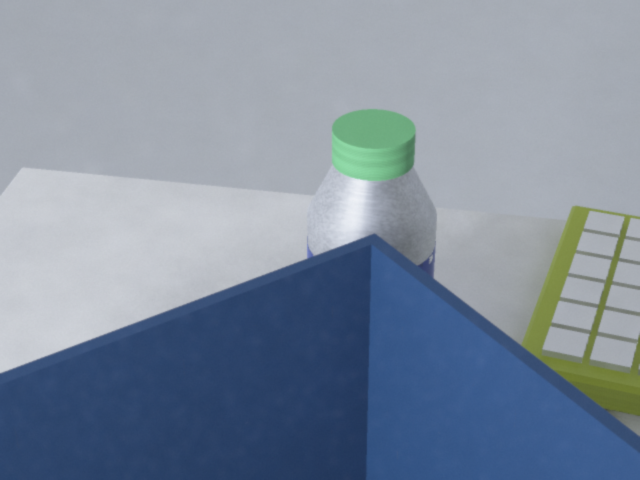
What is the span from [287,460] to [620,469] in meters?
0.13

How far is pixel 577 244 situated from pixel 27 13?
7.056 ft

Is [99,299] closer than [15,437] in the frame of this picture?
No

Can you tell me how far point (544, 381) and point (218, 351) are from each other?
97 mm

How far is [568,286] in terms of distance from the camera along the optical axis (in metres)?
0.55

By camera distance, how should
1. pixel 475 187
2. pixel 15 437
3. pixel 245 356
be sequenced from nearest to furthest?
pixel 15 437
pixel 245 356
pixel 475 187

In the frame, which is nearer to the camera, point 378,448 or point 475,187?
point 378,448

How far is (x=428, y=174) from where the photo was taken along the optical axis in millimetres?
2037

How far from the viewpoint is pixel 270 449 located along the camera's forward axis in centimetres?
41.2

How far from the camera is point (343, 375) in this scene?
0.42 meters

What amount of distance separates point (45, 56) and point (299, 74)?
0.48 meters

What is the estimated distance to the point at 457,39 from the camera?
2.46 meters

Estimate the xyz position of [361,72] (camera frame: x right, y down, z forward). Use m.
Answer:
(0.075, -0.303, 2.344)

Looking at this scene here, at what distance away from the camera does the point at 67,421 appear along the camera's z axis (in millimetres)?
358

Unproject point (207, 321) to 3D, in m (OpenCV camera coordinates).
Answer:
(-0.032, 0.023, 0.371)

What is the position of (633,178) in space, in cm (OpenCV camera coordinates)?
(48.9, -9.6, 202.5)

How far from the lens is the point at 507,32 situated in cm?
248.9

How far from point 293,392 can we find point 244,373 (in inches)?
0.91

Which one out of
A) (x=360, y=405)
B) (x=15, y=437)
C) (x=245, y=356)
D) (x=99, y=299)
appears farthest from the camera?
(x=99, y=299)

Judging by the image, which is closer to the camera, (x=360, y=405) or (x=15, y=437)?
(x=15, y=437)

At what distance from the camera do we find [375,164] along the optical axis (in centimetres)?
45.5

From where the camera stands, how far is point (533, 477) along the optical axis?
36.0cm

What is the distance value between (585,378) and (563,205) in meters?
1.48
